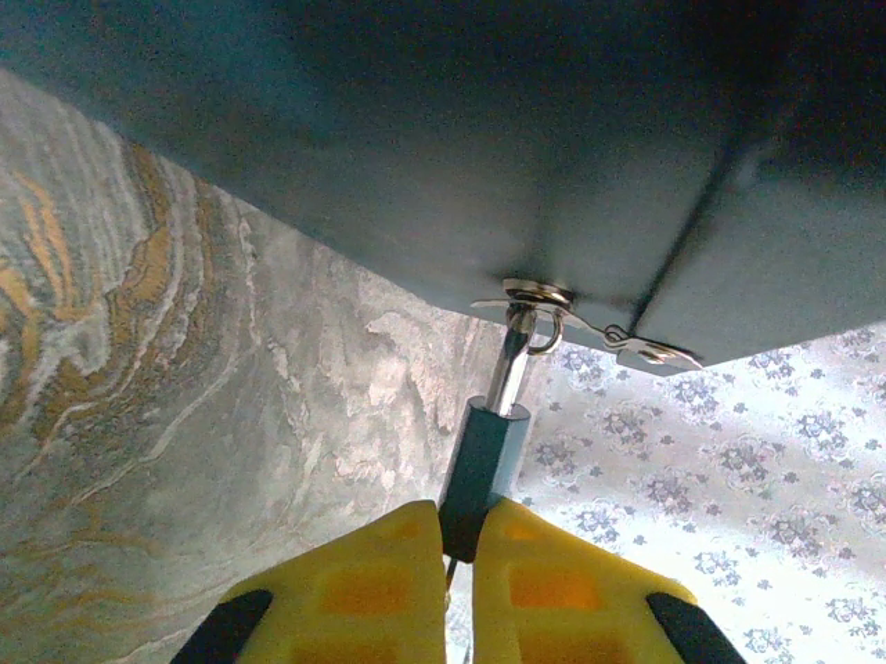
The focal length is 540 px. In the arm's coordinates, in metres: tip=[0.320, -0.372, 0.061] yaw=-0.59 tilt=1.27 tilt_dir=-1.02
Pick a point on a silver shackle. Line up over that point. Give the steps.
Silver shackle: at (515, 353)
Where the gripper would land: (246, 461)
Offset right in the image ≈ 0.024 m
Offset up in the image ≈ 0.022 m
Image right, in the arm's axes = (cos(yaw), sin(yaw)) = (cos(-0.59), sin(-0.59)) = (0.831, -0.556)
Image up, in the arm's axes = (-sin(yaw), cos(yaw)) = (0.556, 0.831)
Move = offset right · image right + offset up · image up = 0.024 · (0.831, -0.556) + 0.022 · (0.556, 0.831) = (0.032, 0.005) m
New position = tip + move = (0.320, -0.372) + (0.032, 0.005) = (0.352, -0.367) m
Length of the move = √(0.032² + 0.005²) = 0.032 m
Lined up already (within 0.02 m)? 0.032 ≥ 0.02, so no
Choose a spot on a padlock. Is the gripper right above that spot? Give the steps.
Padlock: at (485, 464)
Where the gripper would land: (246, 461)
Offset right in the image ≈ 0.008 m
Offset up in the image ≈ 0.011 m
Image right, in the arm's axes = (cos(yaw), sin(yaw)) = (cos(-0.59), sin(-0.59)) = (0.831, -0.556)
Image up, in the arm's axes = (-sin(yaw), cos(yaw)) = (0.556, 0.831)
Move = offset right · image right + offset up · image up = 0.008 · (0.831, -0.556) + 0.011 · (0.556, 0.831) = (0.013, 0.005) m
New position = tip + move = (0.320, -0.372) + (0.013, 0.005) = (0.333, -0.367) m
Length of the move = √(0.013² + 0.005²) = 0.014 m
Lined up (within 0.02 m)? 0.014 < 0.02, so yes
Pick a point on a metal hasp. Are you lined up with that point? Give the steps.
Metal hasp: at (554, 298)
Where the gripper would land: (246, 461)
Offset right in the image ≈ 0.030 m
Offset up in the image ≈ 0.030 m
Image right, in the arm's axes = (cos(yaw), sin(yaw)) = (cos(-0.59), sin(-0.59)) = (0.831, -0.556)
Image up, in the arm's axes = (-sin(yaw), cos(yaw)) = (0.556, 0.831)
Move = offset right · image right + offset up · image up = 0.030 · (0.831, -0.556) + 0.030 · (0.556, 0.831) = (0.042, 0.008) m
New position = tip + move = (0.320, -0.372) + (0.042, 0.008) = (0.362, -0.364) m
Length of the move = √(0.042² + 0.008²) = 0.043 m
Lined up (within 0.02 m)? 0.043 ≥ 0.02, so no
